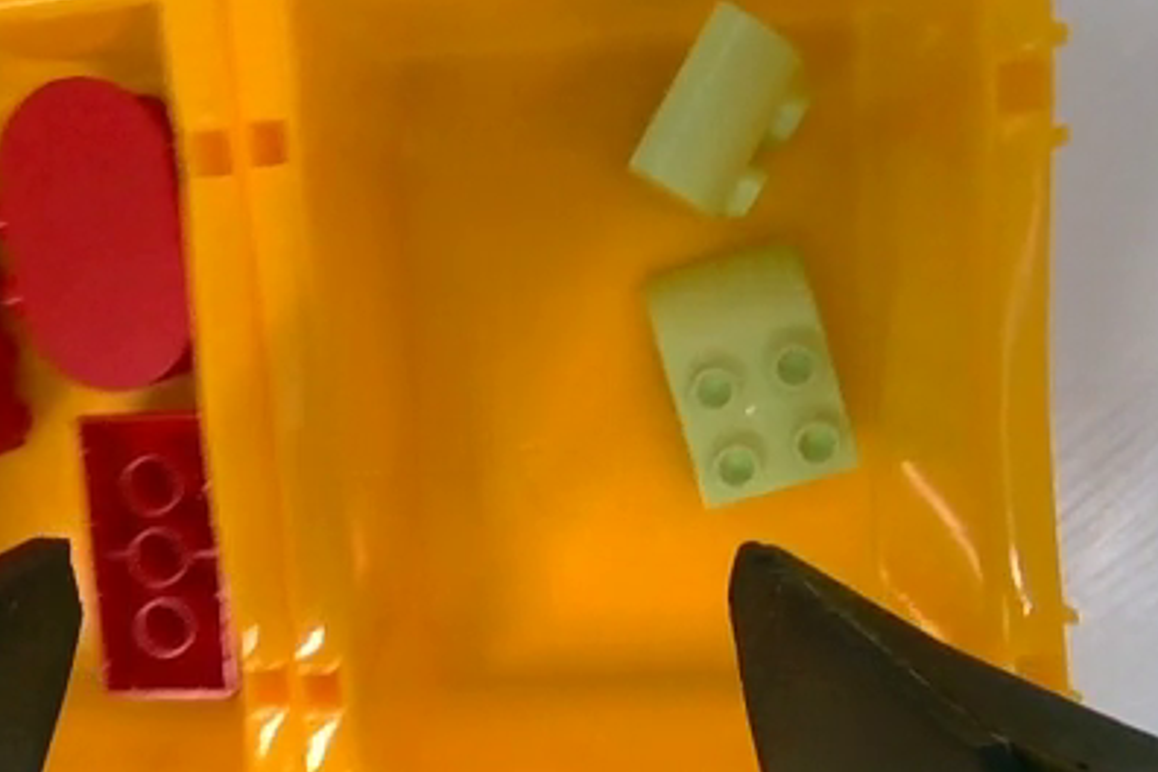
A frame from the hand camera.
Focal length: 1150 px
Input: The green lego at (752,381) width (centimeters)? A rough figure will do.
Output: It's about 3cm across.
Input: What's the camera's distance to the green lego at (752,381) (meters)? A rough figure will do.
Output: Looks like 0.23m.
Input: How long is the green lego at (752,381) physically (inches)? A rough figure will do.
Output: I'd put the green lego at (752,381) at 2in.
